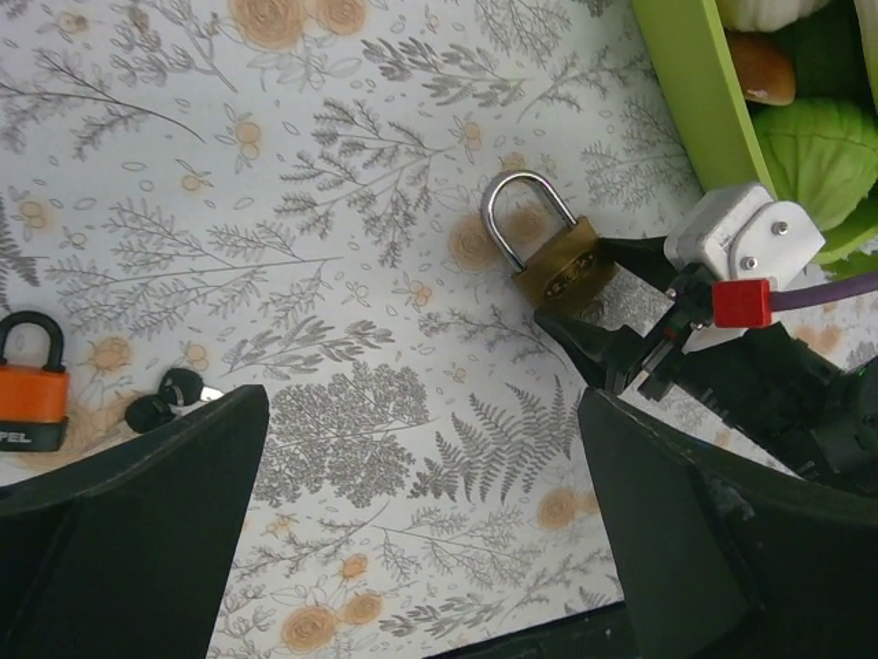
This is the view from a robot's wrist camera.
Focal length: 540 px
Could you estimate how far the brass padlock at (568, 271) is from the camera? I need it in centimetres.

37.4 centimetres

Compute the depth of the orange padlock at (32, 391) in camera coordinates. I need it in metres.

0.275 metres

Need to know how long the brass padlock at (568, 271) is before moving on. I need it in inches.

4.3 inches

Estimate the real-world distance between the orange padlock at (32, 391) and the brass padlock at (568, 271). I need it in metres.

0.327 metres

